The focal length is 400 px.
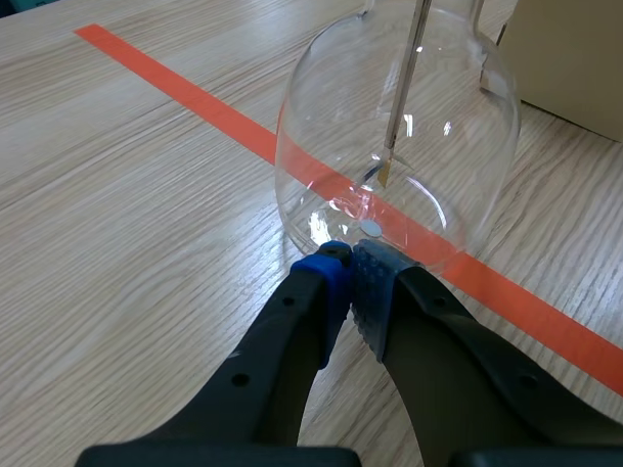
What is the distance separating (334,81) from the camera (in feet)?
0.444

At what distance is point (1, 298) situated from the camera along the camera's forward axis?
17.4cm

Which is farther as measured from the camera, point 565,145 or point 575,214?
point 565,145

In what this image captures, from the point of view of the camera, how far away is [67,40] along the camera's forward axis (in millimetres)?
314

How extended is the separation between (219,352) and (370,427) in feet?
0.212

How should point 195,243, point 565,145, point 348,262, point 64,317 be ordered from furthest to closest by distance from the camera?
point 565,145 > point 195,243 > point 64,317 > point 348,262

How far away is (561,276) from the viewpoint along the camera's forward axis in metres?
0.184

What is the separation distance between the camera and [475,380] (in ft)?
0.234

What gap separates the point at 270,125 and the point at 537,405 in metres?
0.220

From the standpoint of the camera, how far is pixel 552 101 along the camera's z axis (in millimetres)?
257

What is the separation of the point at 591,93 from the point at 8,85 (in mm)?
376

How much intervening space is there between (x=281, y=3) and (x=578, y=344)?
0.348 meters

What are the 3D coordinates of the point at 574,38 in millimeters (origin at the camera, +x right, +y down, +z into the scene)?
(152, -113, 229)

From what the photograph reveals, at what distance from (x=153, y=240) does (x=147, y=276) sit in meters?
0.020

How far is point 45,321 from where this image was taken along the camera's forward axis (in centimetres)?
16.8

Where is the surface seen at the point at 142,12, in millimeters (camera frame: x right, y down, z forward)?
(-143, -188, 345)

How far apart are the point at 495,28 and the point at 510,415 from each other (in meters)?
0.363

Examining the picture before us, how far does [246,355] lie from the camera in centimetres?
7.4

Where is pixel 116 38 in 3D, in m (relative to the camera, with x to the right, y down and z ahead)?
(-0.152, -0.152, 0.317)

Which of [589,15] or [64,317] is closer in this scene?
[64,317]

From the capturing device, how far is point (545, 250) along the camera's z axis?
193 mm

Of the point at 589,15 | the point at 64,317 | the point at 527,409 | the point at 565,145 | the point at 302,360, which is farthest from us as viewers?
the point at 565,145
